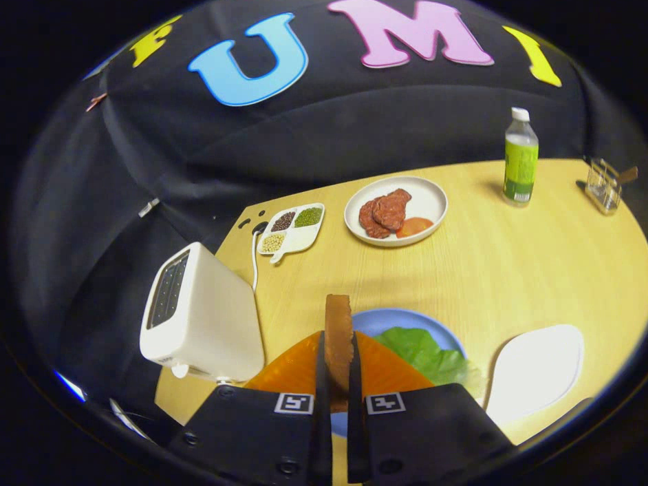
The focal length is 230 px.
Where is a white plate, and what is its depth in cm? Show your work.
Location: (428, 204)
Endpoints: (344, 211), (446, 211)
Span in the image = 446 - 344 = 102 px
Physical span ≈ 20.3 cm
Depth = focal length · physical span / span in the image = 230 · 20.3 / 102 = 45.8 cm
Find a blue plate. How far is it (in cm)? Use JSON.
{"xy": [373, 321], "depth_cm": 27.0}
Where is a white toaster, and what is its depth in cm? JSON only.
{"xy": [199, 330], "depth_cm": 20.1}
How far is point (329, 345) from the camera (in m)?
0.114
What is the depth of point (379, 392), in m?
0.073
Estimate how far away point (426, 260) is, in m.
0.339
